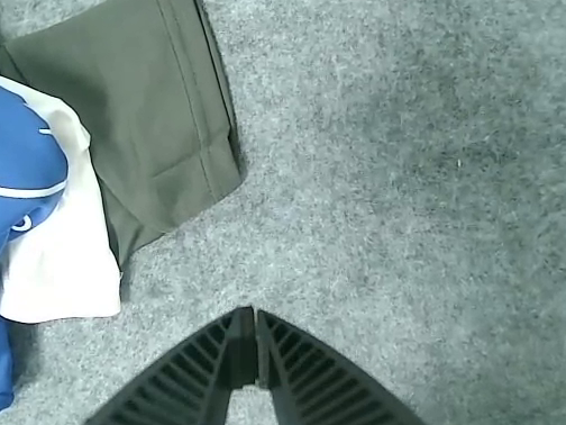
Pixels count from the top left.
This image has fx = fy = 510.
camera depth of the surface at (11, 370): 0.232 m
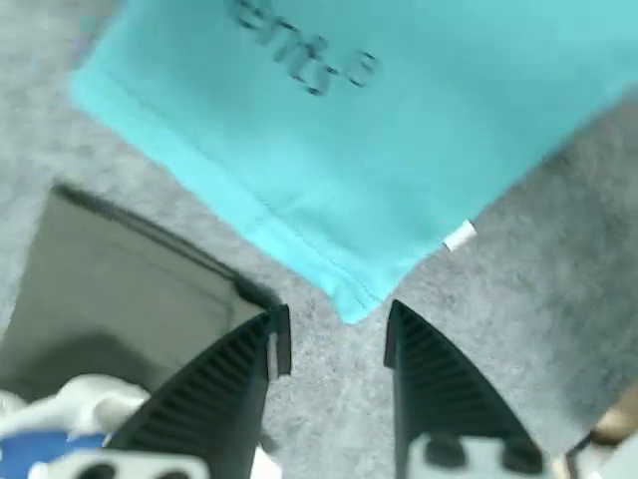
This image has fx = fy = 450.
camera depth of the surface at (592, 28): 0.159 m
